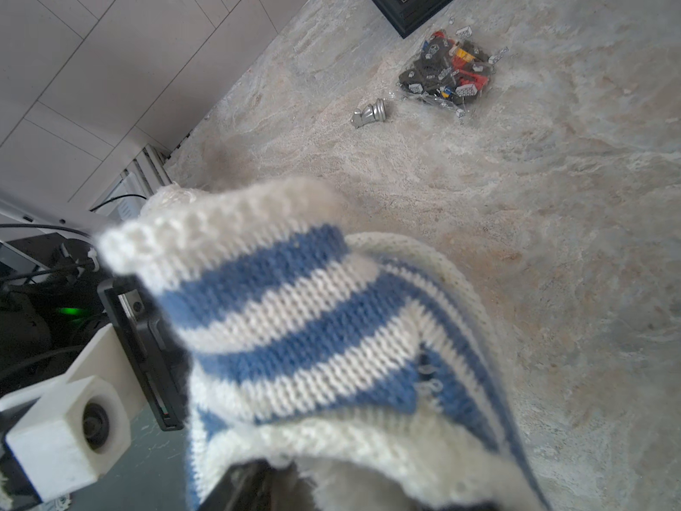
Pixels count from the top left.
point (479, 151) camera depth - 39 cm
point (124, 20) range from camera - 50 cm
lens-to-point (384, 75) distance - 47 cm
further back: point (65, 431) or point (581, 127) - point (581, 127)
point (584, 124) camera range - 35 cm
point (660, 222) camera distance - 31 cm
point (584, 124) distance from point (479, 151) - 11 cm
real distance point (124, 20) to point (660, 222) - 78 cm
